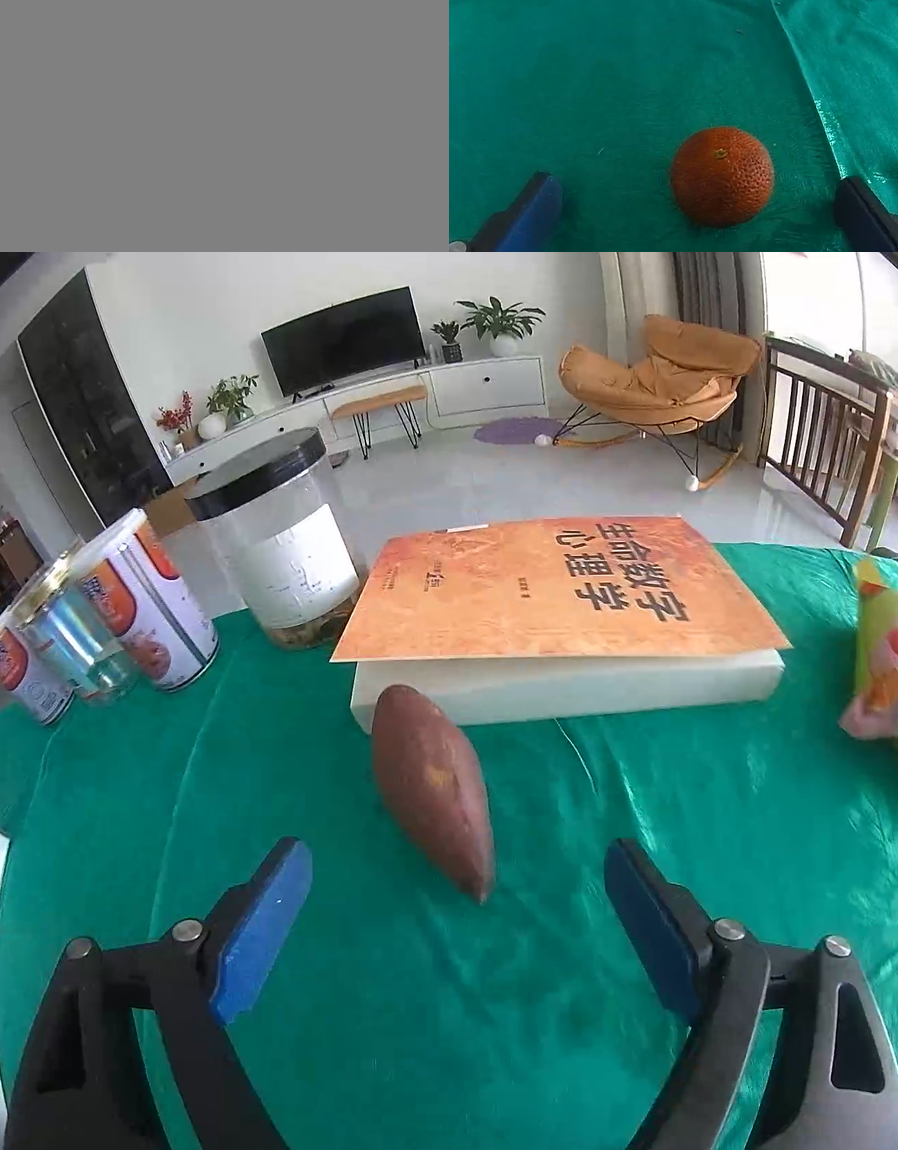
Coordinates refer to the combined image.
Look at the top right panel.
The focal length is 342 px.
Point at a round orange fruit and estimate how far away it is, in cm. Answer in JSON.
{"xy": [723, 184], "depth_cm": 9.2}
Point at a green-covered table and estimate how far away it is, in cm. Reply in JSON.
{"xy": [602, 26], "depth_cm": 16.2}
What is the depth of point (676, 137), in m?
0.127
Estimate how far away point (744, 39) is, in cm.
15.7
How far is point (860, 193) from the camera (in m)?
0.095
